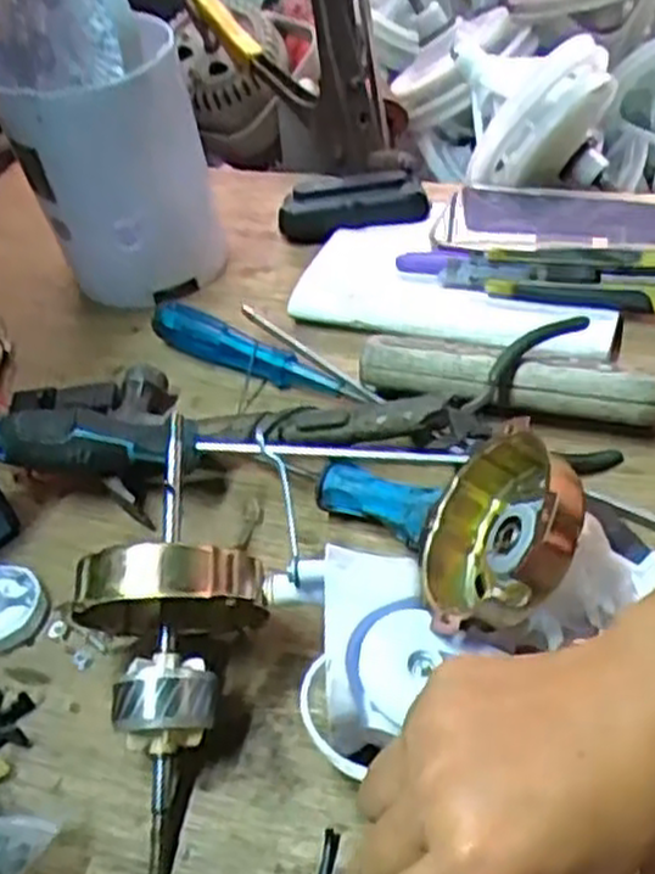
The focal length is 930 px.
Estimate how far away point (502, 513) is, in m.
0.384
